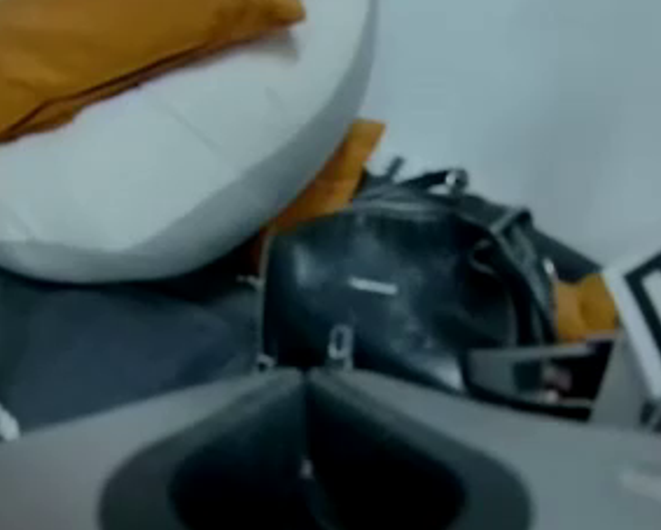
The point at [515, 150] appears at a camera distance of 59.8 centimeters.
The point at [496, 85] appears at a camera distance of 56.3 centimeters.
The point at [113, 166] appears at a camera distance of 32.5 centimeters.
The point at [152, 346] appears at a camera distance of 44.3 centimeters.
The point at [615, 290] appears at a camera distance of 14.8 centimeters.
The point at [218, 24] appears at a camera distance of 26.6 centimeters.
